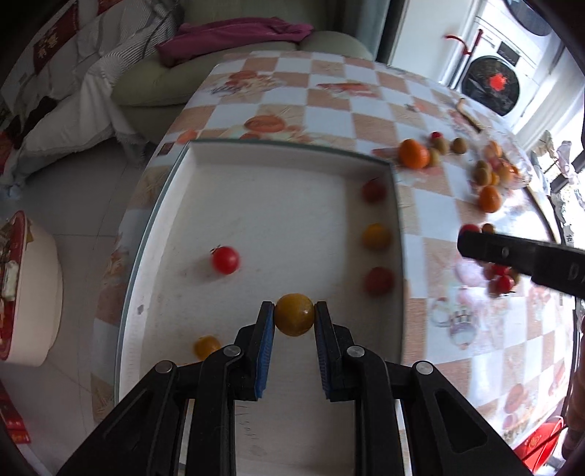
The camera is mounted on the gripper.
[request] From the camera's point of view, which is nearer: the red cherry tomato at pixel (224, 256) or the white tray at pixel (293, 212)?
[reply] The red cherry tomato.
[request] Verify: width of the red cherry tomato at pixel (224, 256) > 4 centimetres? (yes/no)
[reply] No.
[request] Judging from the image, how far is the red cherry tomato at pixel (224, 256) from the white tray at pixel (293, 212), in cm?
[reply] Around 7.6 centimetres.
